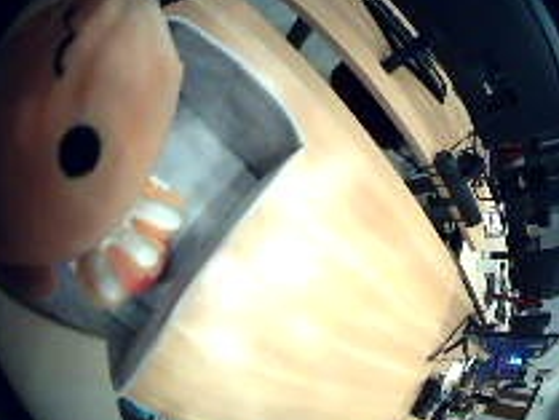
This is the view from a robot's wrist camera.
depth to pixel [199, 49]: 177 mm.
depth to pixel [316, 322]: 354 mm.
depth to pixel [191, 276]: 159 mm.
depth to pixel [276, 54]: 365 mm.
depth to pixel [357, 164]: 417 mm.
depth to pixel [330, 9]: 348 mm.
